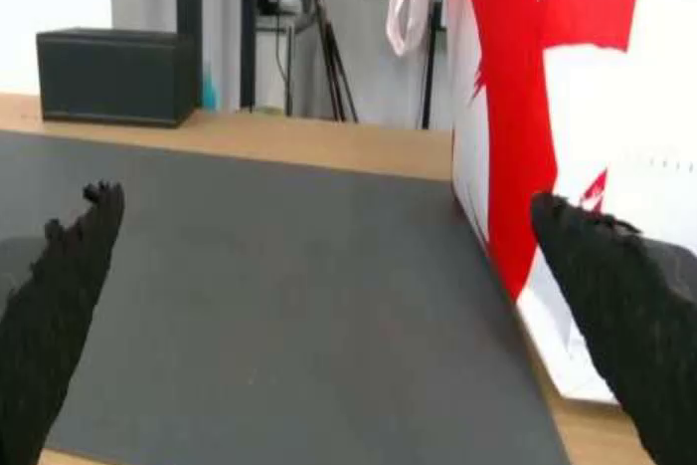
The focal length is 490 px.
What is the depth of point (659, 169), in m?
0.20
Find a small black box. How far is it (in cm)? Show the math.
Position in the image: (99, 75)
Edge pixels: (39, 72), (198, 81)
Size in pixels = √((198 - 39)² + (81 - 72)²) = 159 px
Actual size ≈ 22.3 cm
Distance from the camera = focal length · actual size / size in pixels = 490 · 22.3 / 159 = 68.7 cm
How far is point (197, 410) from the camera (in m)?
0.24
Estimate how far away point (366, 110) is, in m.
3.03
